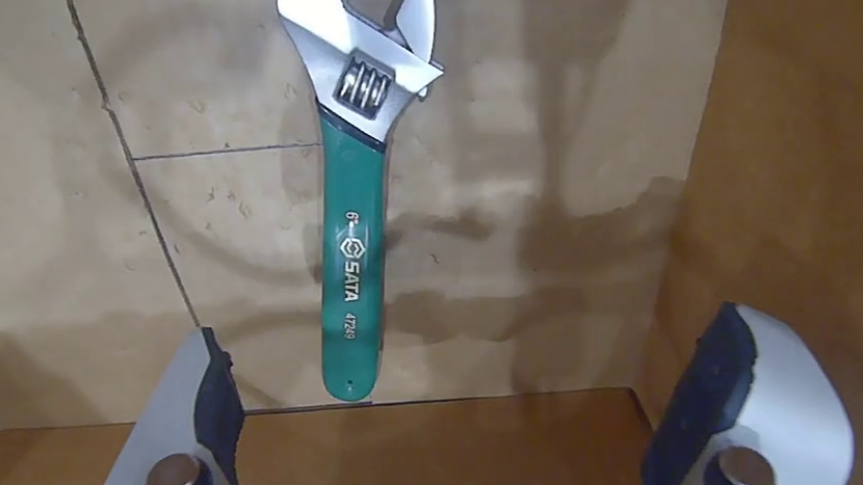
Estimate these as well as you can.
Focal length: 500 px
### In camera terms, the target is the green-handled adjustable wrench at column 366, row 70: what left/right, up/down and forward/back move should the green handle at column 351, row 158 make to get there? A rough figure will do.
7 millimeters to the right; 20 millimeters up; 14 millimeters back

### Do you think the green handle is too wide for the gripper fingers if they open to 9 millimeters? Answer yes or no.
Yes

